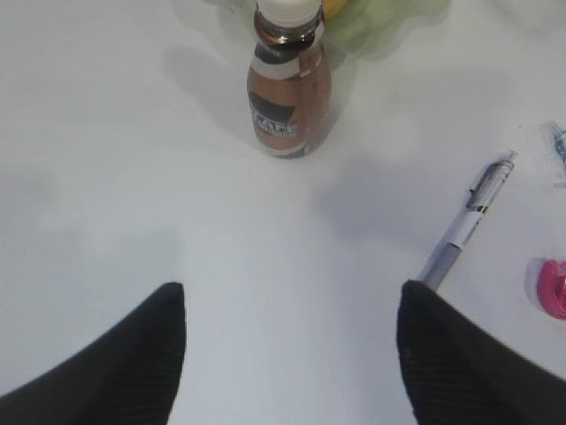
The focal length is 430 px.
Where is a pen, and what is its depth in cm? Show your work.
Location: (466, 224)
Edges: (459, 212), (479, 224)
Apparent span = sqrt((479 - 459)^2 + (224 - 212)^2) = 23 px
Real span: about 1.7 cm
Depth = focal length * real span / apparent span = 430 * 1.7 / 23 = 31.8 cm
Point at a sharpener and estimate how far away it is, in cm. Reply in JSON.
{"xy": [553, 287], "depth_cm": 30.7}
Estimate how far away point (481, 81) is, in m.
0.37
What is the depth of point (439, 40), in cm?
38.7
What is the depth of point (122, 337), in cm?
8.8
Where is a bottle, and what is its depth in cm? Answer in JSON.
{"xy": [287, 84], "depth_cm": 25.9}
